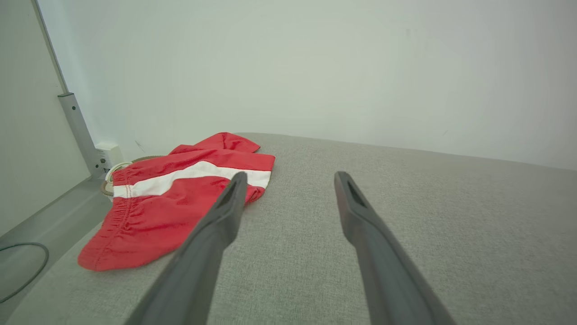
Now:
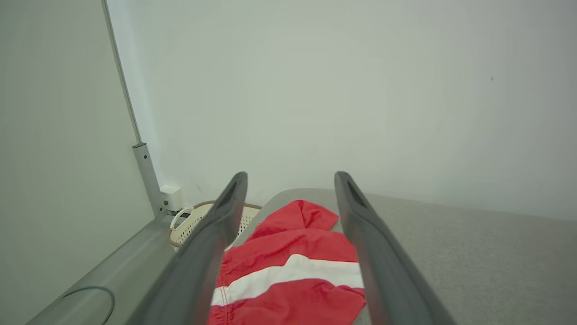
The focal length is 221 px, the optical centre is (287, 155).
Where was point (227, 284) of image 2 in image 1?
[132, 183]
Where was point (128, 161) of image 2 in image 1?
[54, 112]
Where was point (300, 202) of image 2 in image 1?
[224, 134]
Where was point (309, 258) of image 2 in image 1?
[217, 166]
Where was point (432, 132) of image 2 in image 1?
[355, 82]
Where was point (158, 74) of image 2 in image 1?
[85, 17]
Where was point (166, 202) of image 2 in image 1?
[102, 160]
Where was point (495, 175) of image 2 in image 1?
[406, 122]
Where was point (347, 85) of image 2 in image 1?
[280, 33]
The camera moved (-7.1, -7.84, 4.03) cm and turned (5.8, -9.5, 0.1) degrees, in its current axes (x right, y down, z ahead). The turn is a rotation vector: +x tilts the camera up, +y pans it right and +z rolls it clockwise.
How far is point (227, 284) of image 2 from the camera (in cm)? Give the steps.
Same point in image 1: (132, 183)
Lens distortion: small
With the camera's turn undone = (132, 183) rotated by (-5.8, 9.5, -0.1) degrees = (179, 203)
Disparity in y = 203 - 284 = -81 px
Pixels from centre = 203 - 155 = 48 px
Depth = (focal length * move down - pixels from centre * move ahead) / disparity = (221 * (-7.84) - 48 * 4.03) / (-81) = (-1732.64 - 193.44) / (-81) = -1926.08 / (-81) = 23.8 cm
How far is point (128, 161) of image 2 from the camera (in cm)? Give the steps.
Same point in image 1: (54, 112)
Lens distortion: too large to triangulate
Estimated depth: about 70.7 cm
